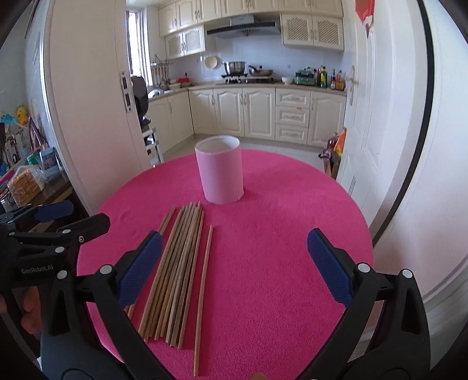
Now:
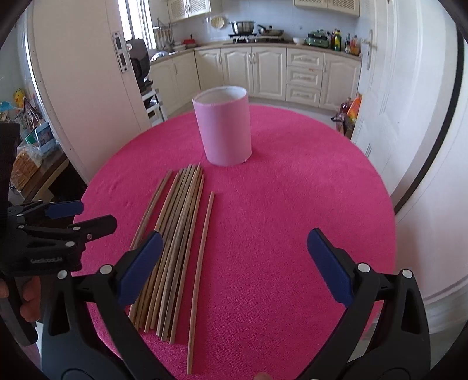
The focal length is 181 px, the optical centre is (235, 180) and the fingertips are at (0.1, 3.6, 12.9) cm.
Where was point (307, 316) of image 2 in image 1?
[295, 320]
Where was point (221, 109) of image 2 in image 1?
[219, 157]
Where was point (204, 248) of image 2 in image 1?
[206, 270]
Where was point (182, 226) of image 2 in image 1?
[187, 253]
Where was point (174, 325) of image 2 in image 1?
[182, 333]
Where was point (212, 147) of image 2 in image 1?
[210, 188]
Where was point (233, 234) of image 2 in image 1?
[230, 258]
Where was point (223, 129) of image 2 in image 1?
[220, 173]
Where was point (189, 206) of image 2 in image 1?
[192, 237]
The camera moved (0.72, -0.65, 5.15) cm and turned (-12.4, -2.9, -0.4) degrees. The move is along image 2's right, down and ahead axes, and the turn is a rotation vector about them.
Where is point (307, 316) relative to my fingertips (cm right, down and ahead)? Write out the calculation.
Match in image 1: (295, 320)
Lens distortion: large, but it mostly cancels out here
Without the rotation = (295, 320) rotated by (12.4, 2.9, 0.4) degrees = (296, 268)
Shift in y = 268 − 316 = -48 px
Pixels from centre = 268 − 180 = 88 px
Depth = (focal length × move down − pixels from centre × move ahead) / shift = (181 × (-0.65) − 88 × 5.15) / (-48) = (-117.65 − 453.2) / (-48) = -570.85 / (-48) = 11.9 cm
Right of the camera ≈ 6.5 cm
Down from the camera ≈ 12.3 cm
Offset = (right, down, depth) − fingertips = (6.5, 12.3, 11.9) − (0.1, 3.6, 12.9) = (6.4, 8.7, -1.0) cm
Between the fingers? no
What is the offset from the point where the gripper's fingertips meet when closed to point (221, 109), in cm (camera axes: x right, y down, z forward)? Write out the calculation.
Match in image 1: (219, 157)
Lens distortion: small
Without the rotation = (219, 157) rotated by (12.4, 2.9, 0.4) degrees = (228, 115)
Shift in x = 228 − 221 = 7 px, too small to triangulate
Depth by eye ≈ 21.3 cm
Right of the camera ≈ -1.8 cm
Down from the camera ≈ -8.8 cm
Offset = (right, down, depth) − fingertips = (-1.8, -8.8, 21.3) − (0.1, 3.6, 12.9) = (-1.9, -12.4, 8.4) cm
Between the fingers? no
